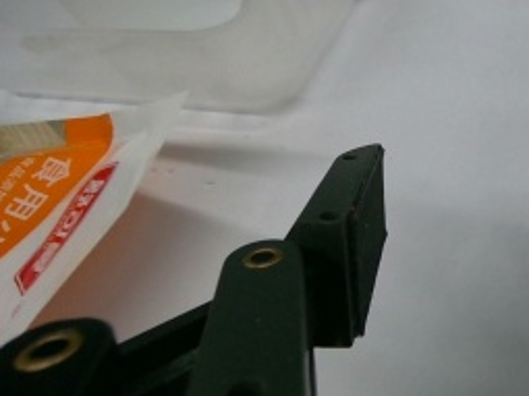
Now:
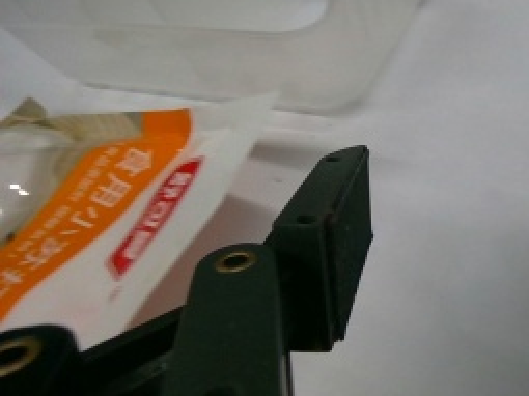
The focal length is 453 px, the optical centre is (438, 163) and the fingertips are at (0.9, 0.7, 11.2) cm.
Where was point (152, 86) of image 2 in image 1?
[82, 92]
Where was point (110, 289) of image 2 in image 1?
[15, 304]
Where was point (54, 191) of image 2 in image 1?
out of view
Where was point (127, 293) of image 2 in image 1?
[27, 308]
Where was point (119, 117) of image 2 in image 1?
[41, 126]
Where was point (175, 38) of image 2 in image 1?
[92, 41]
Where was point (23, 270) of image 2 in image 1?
out of view
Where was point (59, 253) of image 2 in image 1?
out of view
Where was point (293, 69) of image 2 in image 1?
[218, 68]
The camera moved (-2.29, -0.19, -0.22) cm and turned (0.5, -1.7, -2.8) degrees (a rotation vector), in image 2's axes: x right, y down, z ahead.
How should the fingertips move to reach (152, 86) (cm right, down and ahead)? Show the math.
Match in image 1: (82, 92)
Lens distortion: small
With the camera's turn undone = (82, 92) rotated by (-0.5, 1.7, 2.8) degrees = (107, 81)
Parallax in x = 107 − 152 = -45 px
Pixels from centre = 107 − 438 = -331 px
Depth = (focal length × move right − pixels from centre × move ahead) ÷ parallax = (453 × (-2.29) − (-331) × (-0.22)) ÷ (-45) = (-1037.37 − 72.82) ÷ (-45) = -1110.19 ÷ (-45) = 24.7 cm
Right of the camera ≈ -15.8 cm
Down from the camera ≈ -4.3 cm
From the fingertips = (right, down, depth) − fingertips = (-15.8, -4.3, 24.7) − (0.9, 0.7, 11.2) = (-16.7, -5.0, 13.5) cm
Between the fingers? no
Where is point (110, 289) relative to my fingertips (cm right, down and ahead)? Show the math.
Match in image 1: (15, 304)
Lens distortion: small
With the camera's turn undone = (15, 304) rotated by (-0.5, 1.7, 2.8) degrees = (32, 284)
Parallax in x = 32 − 110 = -78 px
Pixels from centre = 32 − 438 = -406 px
Depth = (focal length × move right − pixels from centre × move ahead) ÷ parallax = (453 × (-2.29) − (-406) × (-0.22)) ÷ (-78) = (-1037.37 − 89.32) ÷ (-78) = -1126.69 ÷ (-78) = 14.4 cm
Right of the camera = (x − centre x) × depth ÷ focal length = (110 − 438) × 14.4 ÷ 453 = -10.4 cm
Down from the camera = (y − centre y) × depth ÷ focal length = (289 − 163) × 14.4 ÷ 453 = 4.0 cm
From the fingertips = (right, down, depth) − fingertips = (-10.4, 4.0, 14.4) − (0.9, 0.7, 11.2) = (-11.3, 3.3, 3.2) cm
Between the fingers? no
